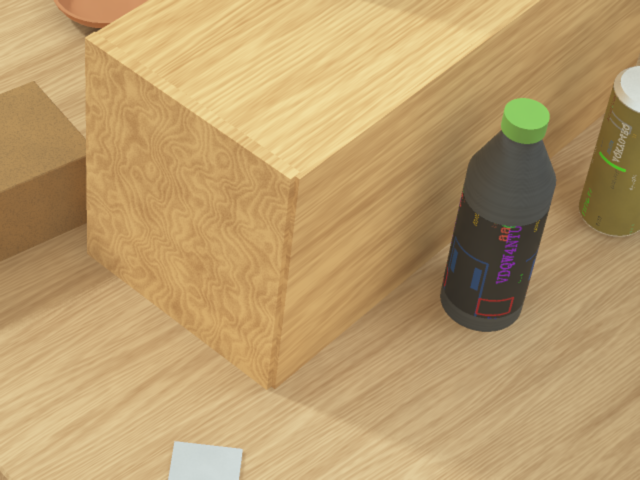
### How far is the bottle seen at (x=500, y=222) to the point at (x=362, y=243)?
(A) 191 millimetres
(B) 94 millimetres
B

### Can you tell how far the bottle seen at (x=500, y=222) is from the camera?
(A) 1146 millimetres
(B) 778 millimetres
(C) 359 millimetres
(D) 528 millimetres
A

### For this image, determine the depth of the point at (x=428, y=218).
(A) 172 millimetres
(B) 1225 millimetres
(C) 637 millimetres
(D) 331 millimetres
B

### distance from camera to the point at (x=362, y=243)?
(A) 755 millimetres
(B) 1155 millimetres
B

